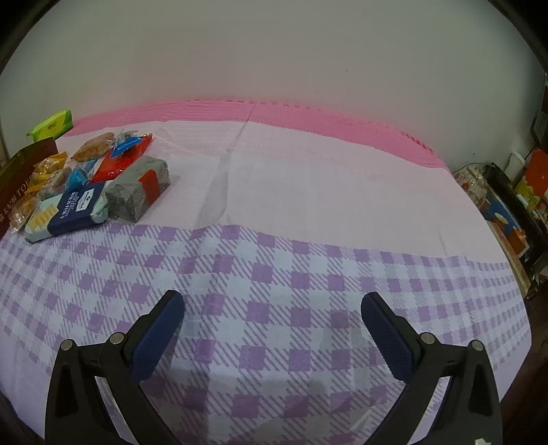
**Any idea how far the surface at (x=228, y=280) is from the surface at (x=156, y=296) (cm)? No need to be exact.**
5

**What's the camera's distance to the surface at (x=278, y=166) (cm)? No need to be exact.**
24

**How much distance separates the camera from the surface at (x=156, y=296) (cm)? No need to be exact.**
12

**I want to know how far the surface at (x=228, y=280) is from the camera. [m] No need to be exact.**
0.14

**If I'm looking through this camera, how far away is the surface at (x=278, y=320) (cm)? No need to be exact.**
12

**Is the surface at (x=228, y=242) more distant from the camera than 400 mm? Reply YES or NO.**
NO

